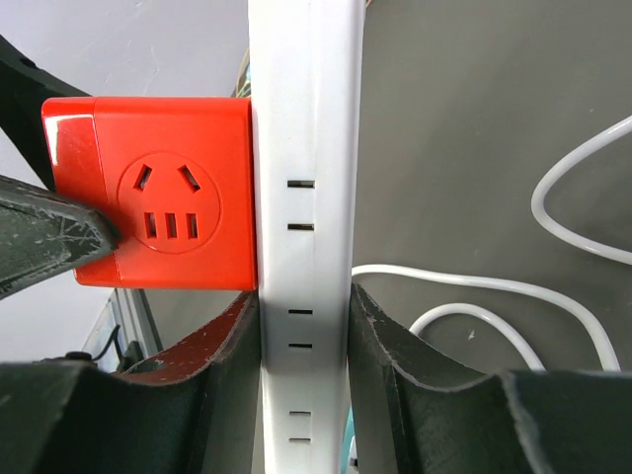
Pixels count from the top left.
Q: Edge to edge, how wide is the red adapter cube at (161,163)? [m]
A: 0.056 meters
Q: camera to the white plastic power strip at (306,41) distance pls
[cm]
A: 9.7 centimeters
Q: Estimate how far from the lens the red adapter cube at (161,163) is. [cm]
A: 11.0 centimeters
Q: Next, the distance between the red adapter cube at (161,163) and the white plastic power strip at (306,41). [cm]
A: 5.2 centimeters
